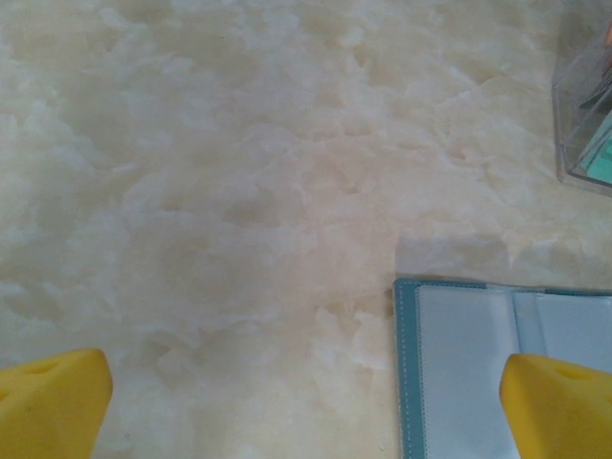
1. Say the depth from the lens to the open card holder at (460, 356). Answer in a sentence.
From the viewpoint of this photo, the open card holder at (460, 356) is 21.4 cm away.
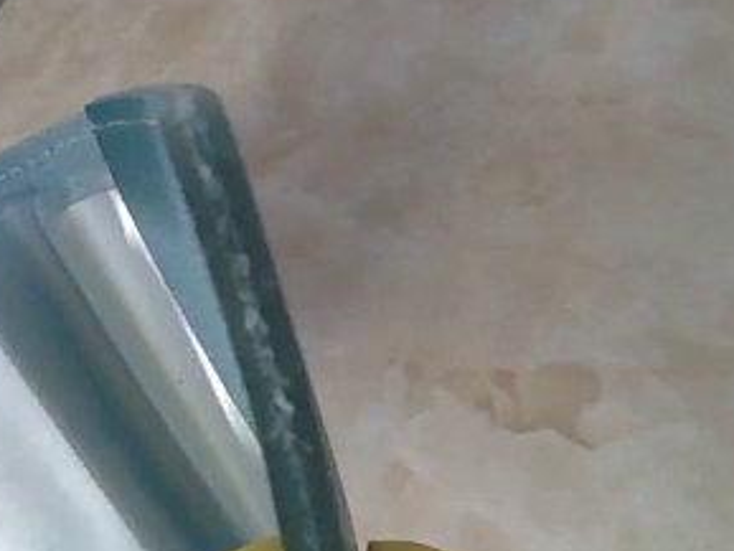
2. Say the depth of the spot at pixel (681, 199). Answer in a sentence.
From the viewpoint of this photo, the spot at pixel (681, 199) is 33.7 cm away.
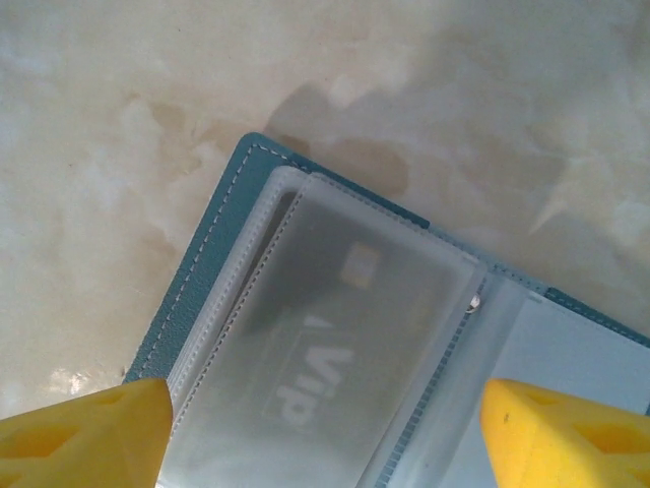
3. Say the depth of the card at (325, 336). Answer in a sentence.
From the viewpoint of this photo, the card at (325, 336) is 10.8 cm away.
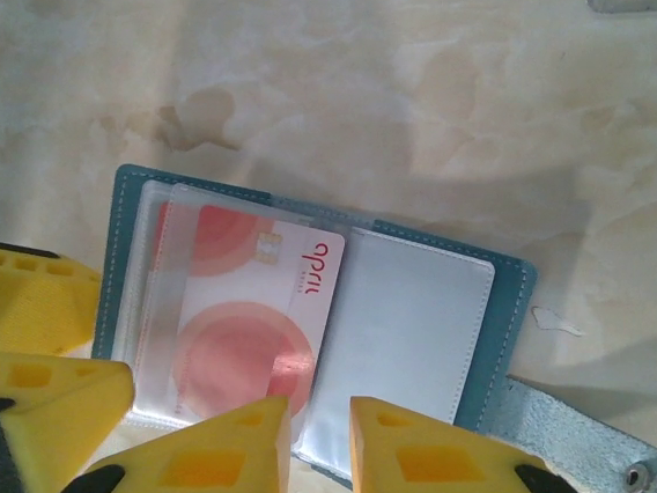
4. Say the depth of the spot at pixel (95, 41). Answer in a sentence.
From the viewpoint of this photo, the spot at pixel (95, 41) is 21.7 cm away.
